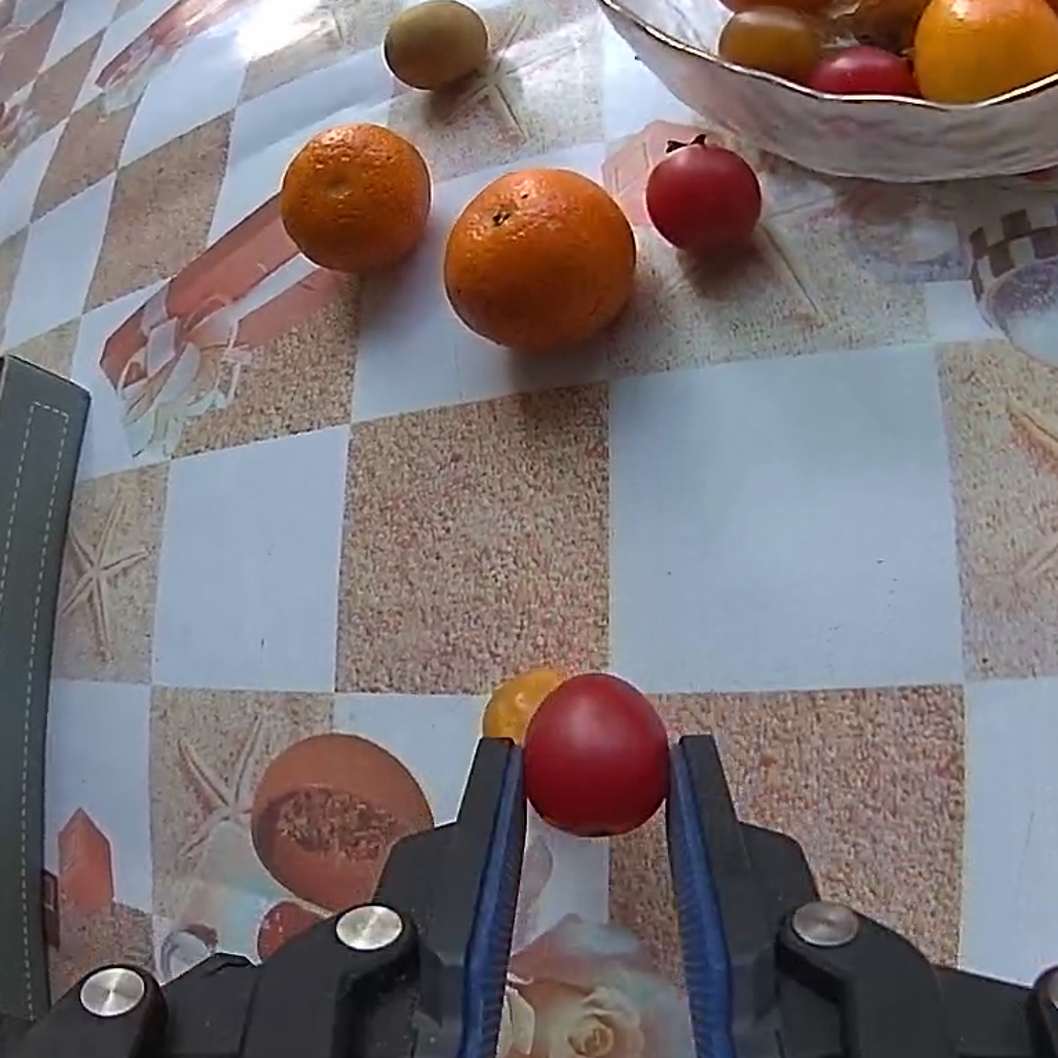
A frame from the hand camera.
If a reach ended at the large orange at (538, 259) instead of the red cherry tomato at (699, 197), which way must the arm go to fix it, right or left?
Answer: right
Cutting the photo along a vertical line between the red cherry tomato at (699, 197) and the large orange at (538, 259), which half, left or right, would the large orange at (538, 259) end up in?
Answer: left
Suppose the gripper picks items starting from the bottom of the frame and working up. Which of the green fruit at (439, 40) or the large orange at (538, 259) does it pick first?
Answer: the large orange
